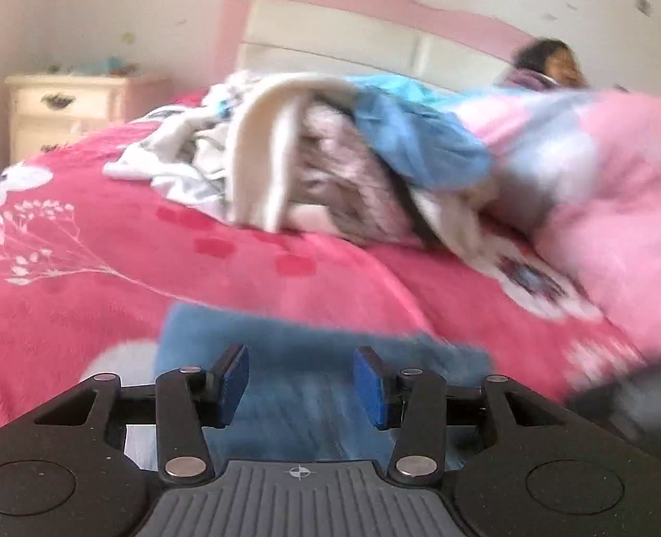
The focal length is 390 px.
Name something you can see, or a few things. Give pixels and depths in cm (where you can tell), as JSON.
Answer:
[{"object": "person", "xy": [553, 63], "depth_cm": 99.6}, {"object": "headboard", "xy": [352, 19], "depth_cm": 117.2}, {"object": "red blanket", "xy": [14, 295], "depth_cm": 23.7}, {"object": "pink quilt", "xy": [623, 201], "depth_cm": 45.6}, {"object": "blurred jeans", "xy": [295, 347]}]

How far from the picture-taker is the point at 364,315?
34.9cm

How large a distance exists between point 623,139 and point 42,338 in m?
0.710

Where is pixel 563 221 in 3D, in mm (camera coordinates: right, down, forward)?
(373, -73, 539)

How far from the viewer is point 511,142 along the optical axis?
1.938ft

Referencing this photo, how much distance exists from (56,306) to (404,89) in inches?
35.04

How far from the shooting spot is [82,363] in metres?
0.216

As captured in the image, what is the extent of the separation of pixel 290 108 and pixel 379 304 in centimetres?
24.2

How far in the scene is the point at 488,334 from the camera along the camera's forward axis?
0.363 meters

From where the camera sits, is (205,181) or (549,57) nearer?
(205,181)

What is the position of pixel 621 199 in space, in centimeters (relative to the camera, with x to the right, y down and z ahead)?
(43.9, -10.0, 46.0)

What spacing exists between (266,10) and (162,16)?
1.441 ft

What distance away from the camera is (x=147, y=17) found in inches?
47.04

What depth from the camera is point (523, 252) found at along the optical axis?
59.8cm

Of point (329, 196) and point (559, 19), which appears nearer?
point (329, 196)

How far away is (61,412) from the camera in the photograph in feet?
0.229

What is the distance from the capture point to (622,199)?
45.8 centimetres

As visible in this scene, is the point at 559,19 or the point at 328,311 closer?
the point at 328,311
